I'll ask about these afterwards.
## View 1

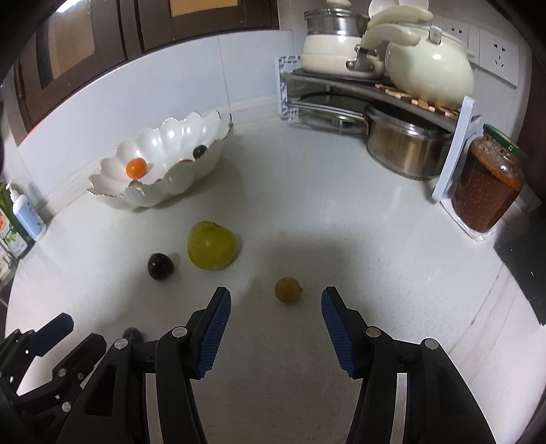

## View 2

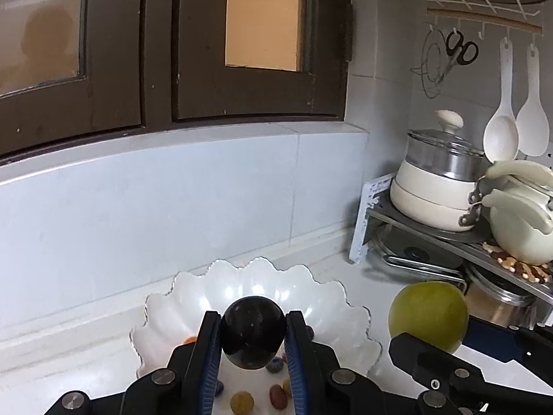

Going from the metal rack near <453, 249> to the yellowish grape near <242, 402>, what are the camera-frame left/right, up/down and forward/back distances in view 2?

32.4 centimetres to the left, 16.0 centimetres down and 10.7 centimetres back

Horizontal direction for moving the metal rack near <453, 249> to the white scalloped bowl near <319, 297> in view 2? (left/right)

left

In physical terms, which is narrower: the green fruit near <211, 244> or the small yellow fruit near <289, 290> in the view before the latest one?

the small yellow fruit

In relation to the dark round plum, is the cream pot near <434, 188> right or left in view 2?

right

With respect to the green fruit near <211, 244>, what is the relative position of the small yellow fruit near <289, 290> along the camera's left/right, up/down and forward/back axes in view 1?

6.8 centimetres to the right, 3.8 centimetres down and 0.8 centimetres back

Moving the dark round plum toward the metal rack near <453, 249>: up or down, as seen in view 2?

up

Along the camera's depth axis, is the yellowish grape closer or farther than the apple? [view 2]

farther

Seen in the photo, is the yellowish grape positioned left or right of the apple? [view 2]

left

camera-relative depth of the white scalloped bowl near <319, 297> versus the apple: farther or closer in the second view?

farther

